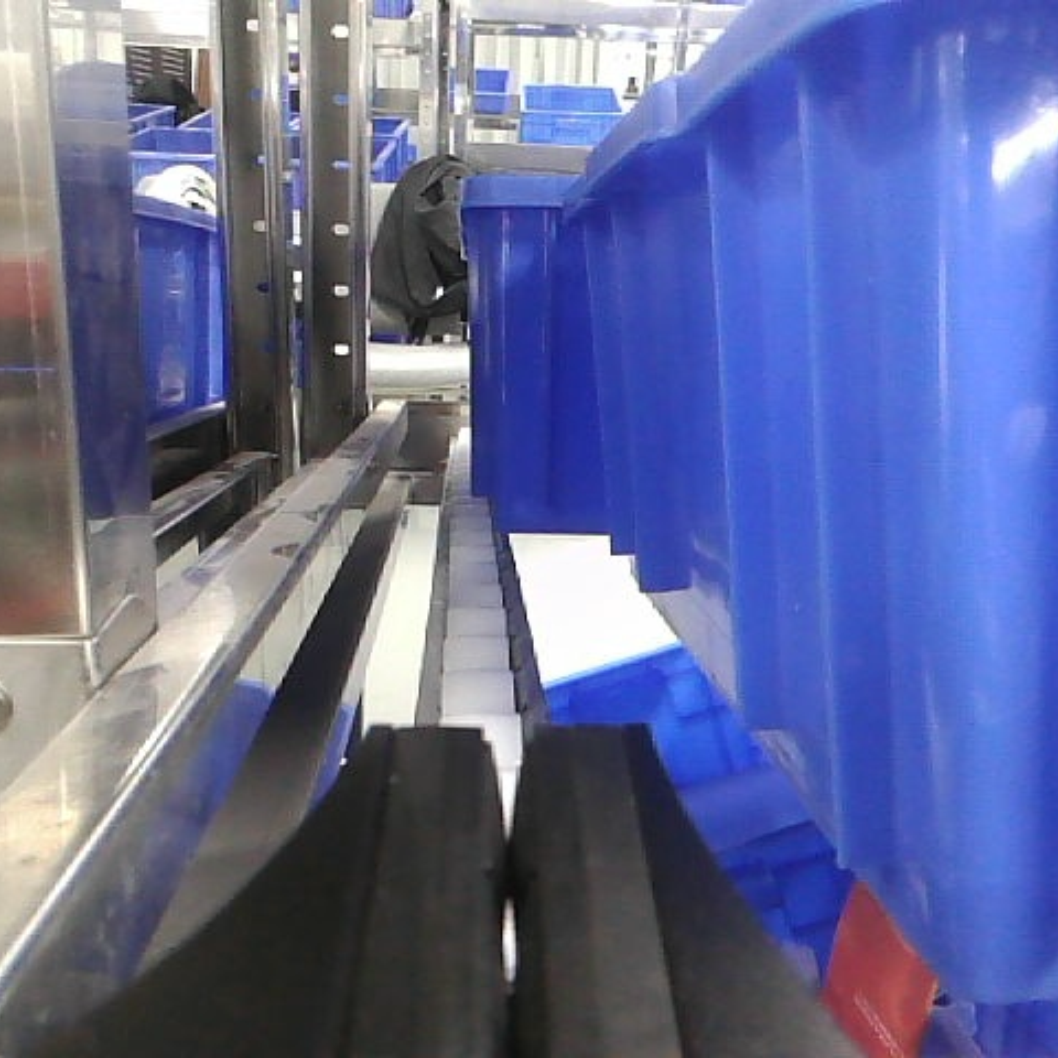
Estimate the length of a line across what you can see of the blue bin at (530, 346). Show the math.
True size ≈ 17.4 cm
Edge pixels: (522, 175), (540, 530)
Size in the image = √((540 - 522)² + (530 - 175)²) = 355 px
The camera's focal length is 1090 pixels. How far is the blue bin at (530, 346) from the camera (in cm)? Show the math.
Depth = focal length × true size / size in the image = 1090 × 17.4 / 355 = 53.4 cm
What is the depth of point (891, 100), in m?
0.164
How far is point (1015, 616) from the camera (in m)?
0.167
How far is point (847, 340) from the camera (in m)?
0.185
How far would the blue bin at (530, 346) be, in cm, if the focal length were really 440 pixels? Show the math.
Depth = focal length × true size / size in the image = 440 × 17.4 / 355 = 21.6 cm
